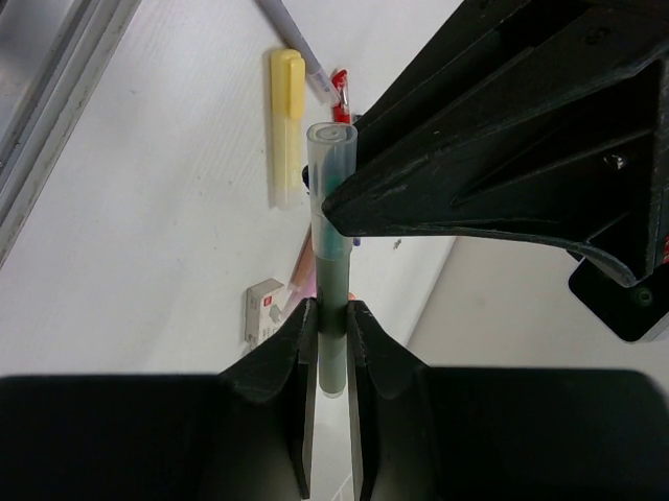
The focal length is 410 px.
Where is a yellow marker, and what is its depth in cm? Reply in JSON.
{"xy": [289, 72], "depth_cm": 27.7}
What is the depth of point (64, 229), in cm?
20.9
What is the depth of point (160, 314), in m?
0.278
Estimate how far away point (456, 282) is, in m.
0.791
